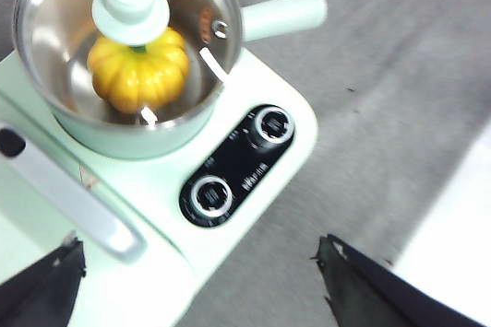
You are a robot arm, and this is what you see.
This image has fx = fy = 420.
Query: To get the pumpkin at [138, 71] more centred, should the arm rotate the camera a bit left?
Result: Yes.
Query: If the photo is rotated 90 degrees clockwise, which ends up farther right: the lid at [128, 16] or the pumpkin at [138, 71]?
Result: The lid.
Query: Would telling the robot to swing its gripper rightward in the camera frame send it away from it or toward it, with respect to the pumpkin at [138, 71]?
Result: Away from it.
